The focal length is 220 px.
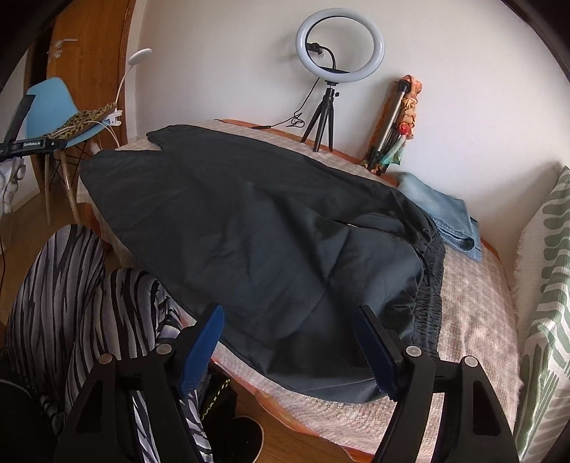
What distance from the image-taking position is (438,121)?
16.90 inches

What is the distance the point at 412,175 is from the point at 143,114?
5.963ft

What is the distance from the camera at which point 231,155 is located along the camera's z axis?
45.5 cm

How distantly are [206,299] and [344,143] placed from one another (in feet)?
2.095

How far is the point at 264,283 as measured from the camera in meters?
0.227

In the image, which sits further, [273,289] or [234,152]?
[234,152]

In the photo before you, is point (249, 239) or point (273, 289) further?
point (249, 239)

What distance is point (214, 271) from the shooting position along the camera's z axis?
0.226 meters

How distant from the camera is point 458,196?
1.650 ft

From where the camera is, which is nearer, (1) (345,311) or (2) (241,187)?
(1) (345,311)

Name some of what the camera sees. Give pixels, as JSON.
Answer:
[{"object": "ring light", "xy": [340, 46]}, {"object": "striped pillow", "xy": [549, 285]}]

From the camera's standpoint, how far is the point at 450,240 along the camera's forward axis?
37.3cm

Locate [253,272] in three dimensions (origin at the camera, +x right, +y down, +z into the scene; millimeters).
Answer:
(-37, 27, 233)

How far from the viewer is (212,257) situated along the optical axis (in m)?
0.239

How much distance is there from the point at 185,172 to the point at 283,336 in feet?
1.095

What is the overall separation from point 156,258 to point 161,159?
0.303 m

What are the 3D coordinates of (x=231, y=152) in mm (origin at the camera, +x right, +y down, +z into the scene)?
(-133, -223, 471)

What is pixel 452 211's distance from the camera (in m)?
0.446
